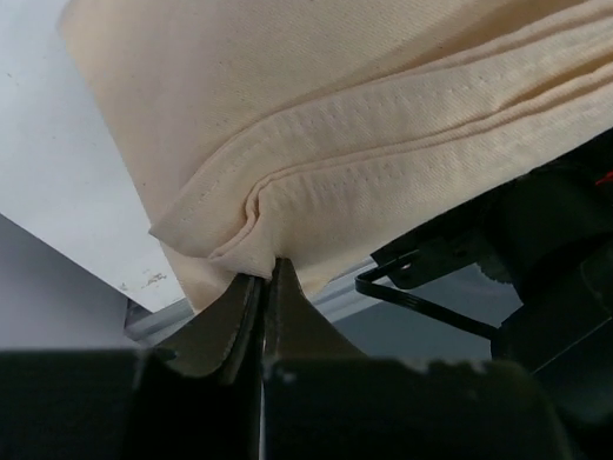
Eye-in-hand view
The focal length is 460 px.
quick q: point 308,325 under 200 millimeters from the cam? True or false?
True.
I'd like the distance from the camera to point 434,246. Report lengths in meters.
Approx. 0.303 meters.
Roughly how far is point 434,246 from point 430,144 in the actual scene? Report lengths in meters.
Approx. 0.186 meters.
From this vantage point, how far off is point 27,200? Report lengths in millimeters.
Approx. 252 millimeters.
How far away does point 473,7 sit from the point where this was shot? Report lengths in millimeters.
Approx. 134 millimeters.
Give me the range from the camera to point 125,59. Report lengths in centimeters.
Approx. 18.3 centimeters.
